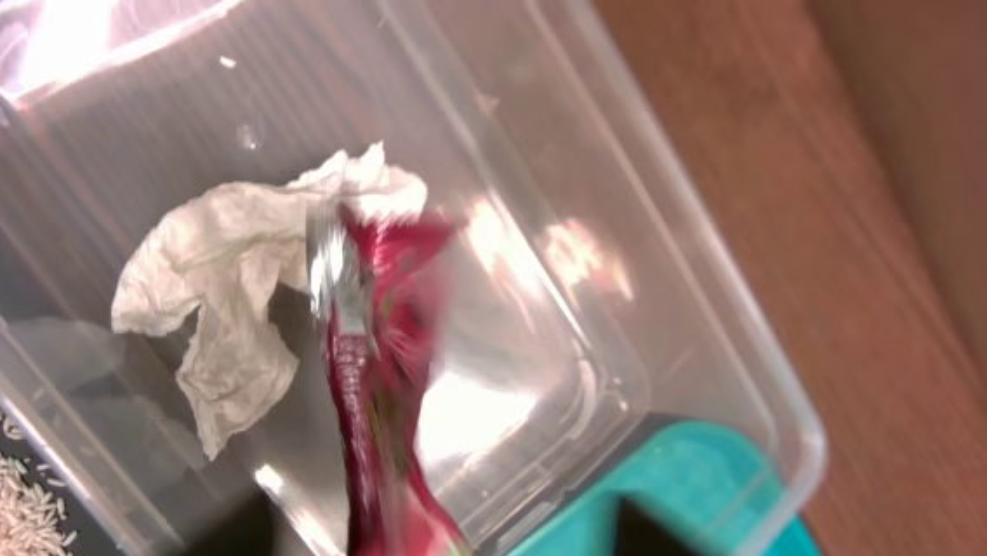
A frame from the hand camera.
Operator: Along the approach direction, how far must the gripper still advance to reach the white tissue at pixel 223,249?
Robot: 13.2 cm in the pointing direction.
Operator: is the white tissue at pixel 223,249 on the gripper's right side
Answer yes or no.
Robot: No.
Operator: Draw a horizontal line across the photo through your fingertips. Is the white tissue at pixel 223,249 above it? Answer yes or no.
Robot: Yes.
